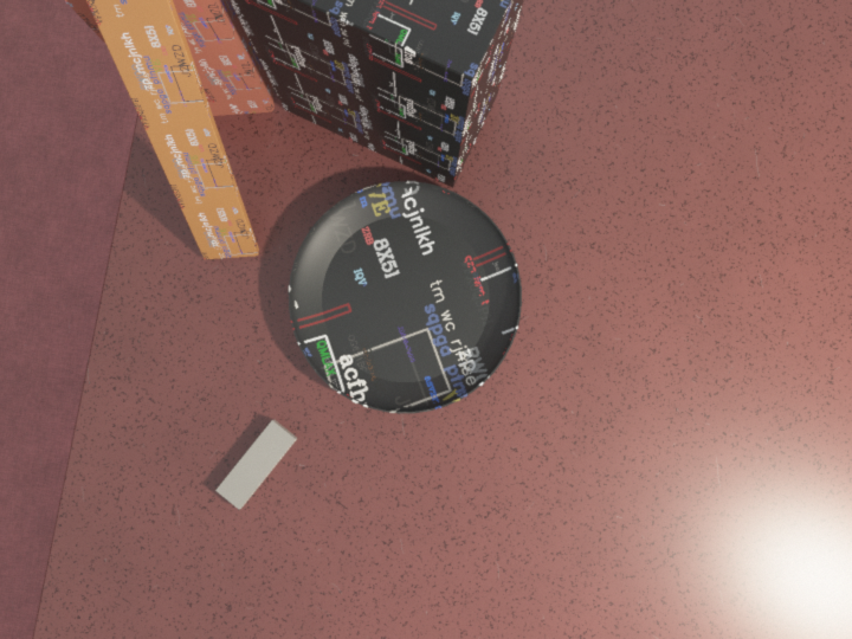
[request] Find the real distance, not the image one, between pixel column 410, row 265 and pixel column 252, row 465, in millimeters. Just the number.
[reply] 186
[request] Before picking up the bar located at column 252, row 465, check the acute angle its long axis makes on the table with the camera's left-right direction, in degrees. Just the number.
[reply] 52
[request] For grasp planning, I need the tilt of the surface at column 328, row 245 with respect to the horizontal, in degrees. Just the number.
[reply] 29
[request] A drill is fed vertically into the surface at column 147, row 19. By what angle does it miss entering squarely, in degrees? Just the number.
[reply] 60
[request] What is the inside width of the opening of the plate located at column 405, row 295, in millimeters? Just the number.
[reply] 167
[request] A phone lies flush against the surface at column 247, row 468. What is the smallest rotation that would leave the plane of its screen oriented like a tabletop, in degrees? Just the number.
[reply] 0
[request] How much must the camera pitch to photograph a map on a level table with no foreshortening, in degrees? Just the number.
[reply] 5
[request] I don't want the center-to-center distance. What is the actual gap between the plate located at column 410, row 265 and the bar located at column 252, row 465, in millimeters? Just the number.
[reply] 47
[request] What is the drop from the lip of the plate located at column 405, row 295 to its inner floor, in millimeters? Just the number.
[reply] 15
